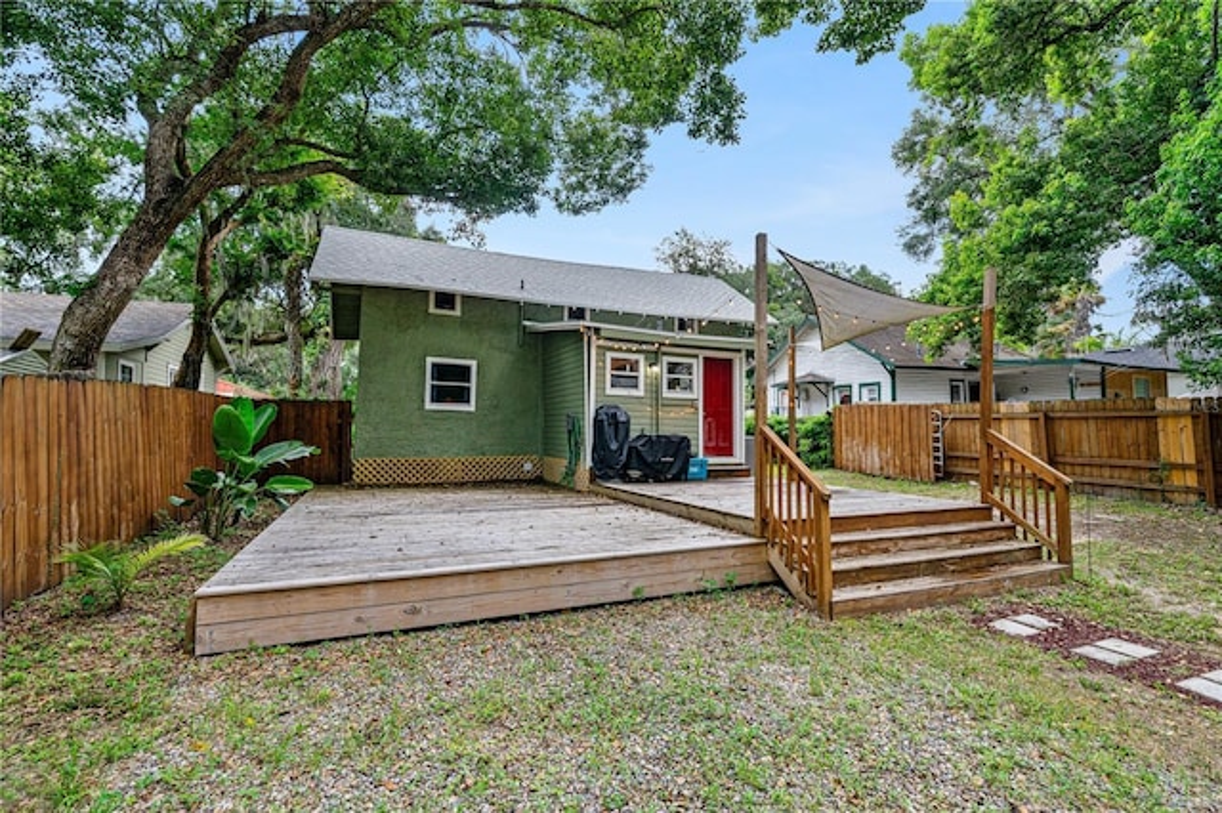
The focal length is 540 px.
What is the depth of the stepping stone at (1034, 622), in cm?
391.2
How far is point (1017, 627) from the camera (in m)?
3.768
